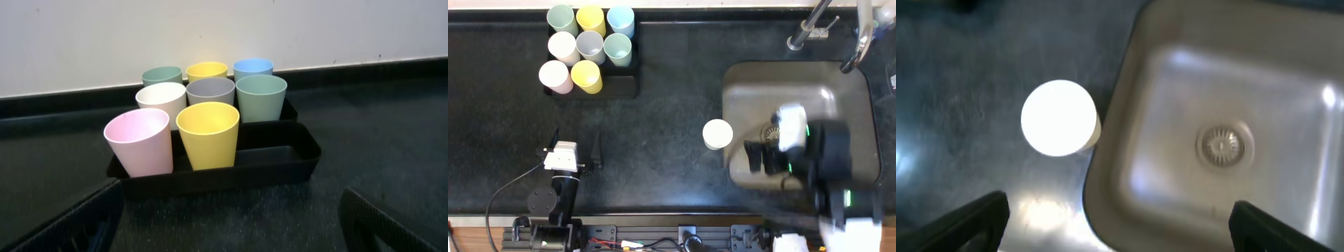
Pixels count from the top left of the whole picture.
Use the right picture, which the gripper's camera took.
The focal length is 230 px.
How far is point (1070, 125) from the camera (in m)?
0.214
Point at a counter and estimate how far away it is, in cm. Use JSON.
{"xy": [959, 63], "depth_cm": 33.7}
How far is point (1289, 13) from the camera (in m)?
0.312
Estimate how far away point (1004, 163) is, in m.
0.308
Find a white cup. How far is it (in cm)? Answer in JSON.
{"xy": [1059, 117], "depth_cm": 21.7}
